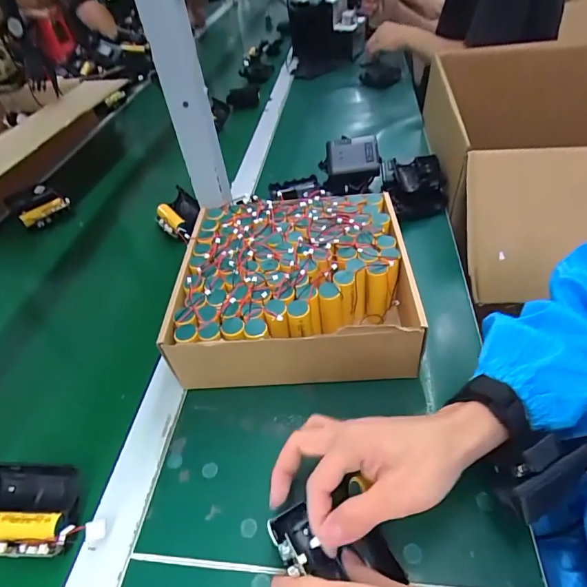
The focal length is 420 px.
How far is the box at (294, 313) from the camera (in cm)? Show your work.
Opposite edges: (162, 323), (427, 323)
True size ≈ 29.7 cm
Size in pixels = 427 − 162 = 265 px
Distance from the camera = focal length × true size ÷ size in pixels = 420 × 29.7 ÷ 265 = 47.1 cm
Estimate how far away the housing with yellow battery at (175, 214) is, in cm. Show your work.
Opposite edges: (157, 206), (191, 234)
True size ≈ 6.6 cm
Size in pixels = √((191 − 157)² + (234 − 206)²) = 44 px
Distance from the camera = focal length × true size ÷ size in pixels = 420 × 6.6 ÷ 44 = 63.0 cm
